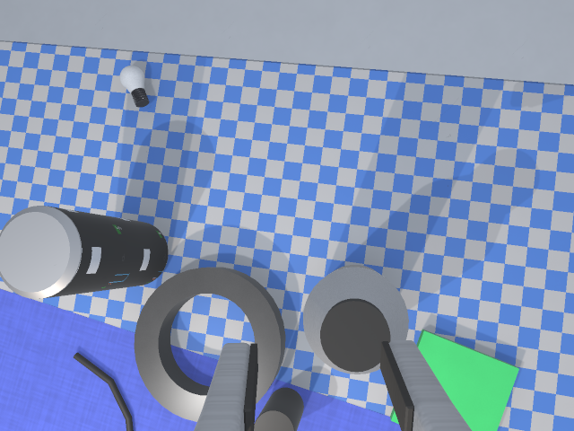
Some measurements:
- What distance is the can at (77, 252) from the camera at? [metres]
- 0.264m
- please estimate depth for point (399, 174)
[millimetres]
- 371mm
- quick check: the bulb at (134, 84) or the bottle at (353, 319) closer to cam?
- the bottle
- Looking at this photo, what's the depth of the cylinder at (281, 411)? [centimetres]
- 31.4cm
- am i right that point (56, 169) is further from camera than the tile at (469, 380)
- yes
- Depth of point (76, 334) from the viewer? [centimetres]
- 39.8cm
